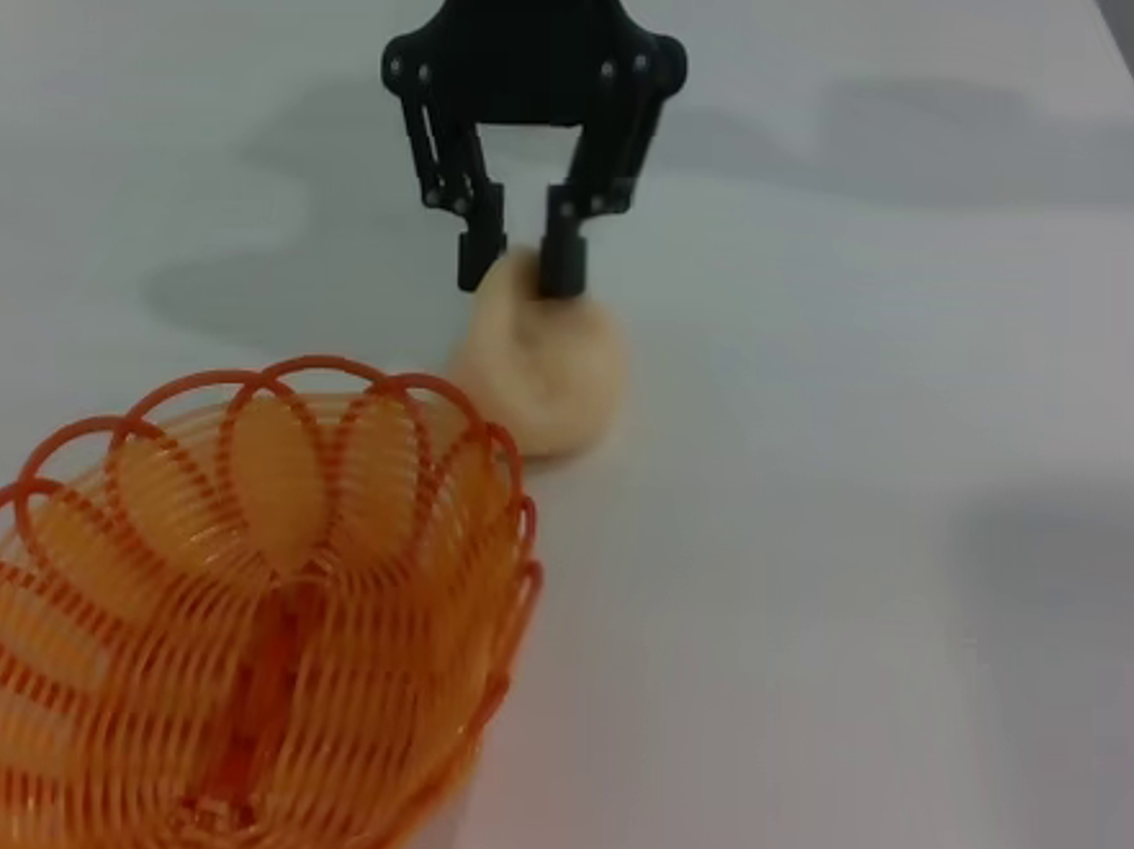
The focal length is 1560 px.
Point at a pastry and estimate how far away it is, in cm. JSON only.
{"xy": [549, 364], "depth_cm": 43.4}
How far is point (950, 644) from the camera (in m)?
0.38
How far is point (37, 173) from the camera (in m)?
0.64
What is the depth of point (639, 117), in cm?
41.8
